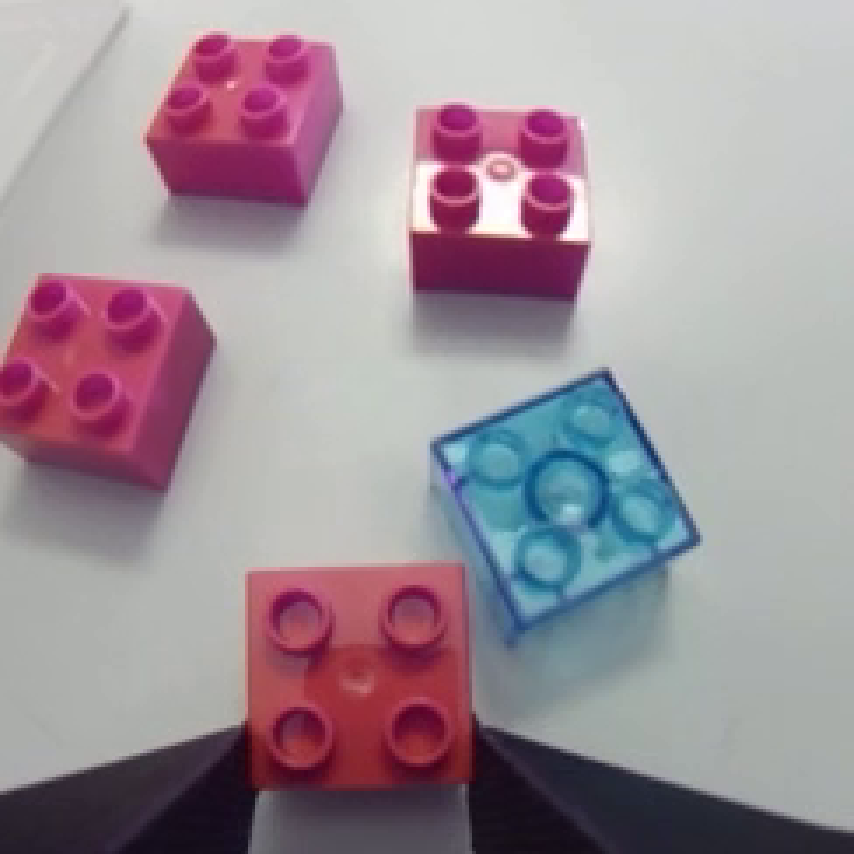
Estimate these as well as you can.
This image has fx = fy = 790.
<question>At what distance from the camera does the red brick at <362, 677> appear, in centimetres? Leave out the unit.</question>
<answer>10.6</answer>
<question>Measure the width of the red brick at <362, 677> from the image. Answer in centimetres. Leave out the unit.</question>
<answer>3.0</answer>
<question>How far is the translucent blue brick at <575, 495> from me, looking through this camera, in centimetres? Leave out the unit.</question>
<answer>11.5</answer>
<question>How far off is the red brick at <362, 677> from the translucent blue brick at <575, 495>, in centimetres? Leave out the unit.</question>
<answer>4.1</answer>
